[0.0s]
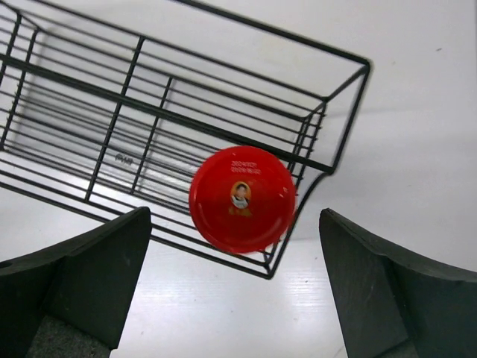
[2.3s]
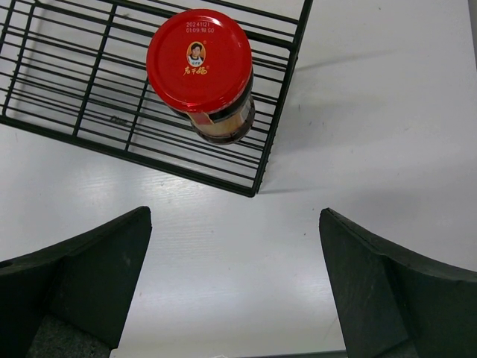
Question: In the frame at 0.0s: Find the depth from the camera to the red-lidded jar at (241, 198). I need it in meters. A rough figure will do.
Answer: 0.18

